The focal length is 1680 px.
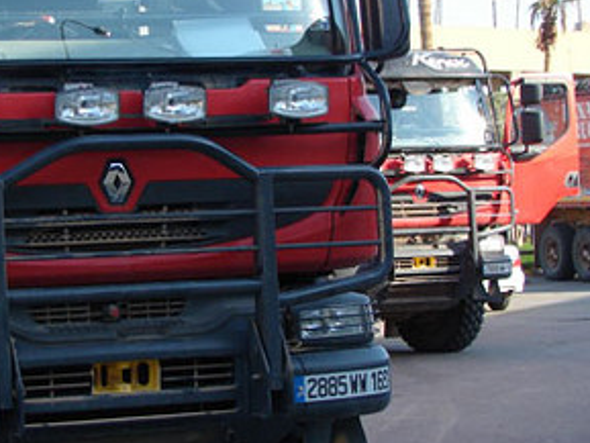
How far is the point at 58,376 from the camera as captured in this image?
620 centimetres

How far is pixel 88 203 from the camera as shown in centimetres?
630

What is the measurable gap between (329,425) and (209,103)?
1448 millimetres

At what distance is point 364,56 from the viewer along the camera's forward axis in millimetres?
6799

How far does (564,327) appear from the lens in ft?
68.3

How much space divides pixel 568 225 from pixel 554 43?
109ft

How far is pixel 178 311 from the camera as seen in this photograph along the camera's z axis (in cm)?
648

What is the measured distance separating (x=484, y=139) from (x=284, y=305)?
36.5ft

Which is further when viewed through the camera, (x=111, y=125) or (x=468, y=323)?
(x=468, y=323)

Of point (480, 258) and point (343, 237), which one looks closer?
point (343, 237)

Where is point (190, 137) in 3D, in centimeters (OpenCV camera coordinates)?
(-39, -31, 628)

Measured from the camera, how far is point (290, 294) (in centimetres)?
653

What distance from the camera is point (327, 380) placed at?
653cm

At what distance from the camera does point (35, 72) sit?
6.29 meters

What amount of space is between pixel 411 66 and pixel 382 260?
438 inches

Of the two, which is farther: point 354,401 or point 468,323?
point 468,323

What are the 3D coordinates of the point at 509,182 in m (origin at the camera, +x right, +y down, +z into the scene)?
(2.19, -0.40, 17.25)

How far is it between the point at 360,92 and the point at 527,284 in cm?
2422

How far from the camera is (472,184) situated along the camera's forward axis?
16956 mm

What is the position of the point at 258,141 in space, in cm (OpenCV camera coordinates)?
(-14, -31, 659)

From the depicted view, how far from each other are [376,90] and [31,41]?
1442 mm
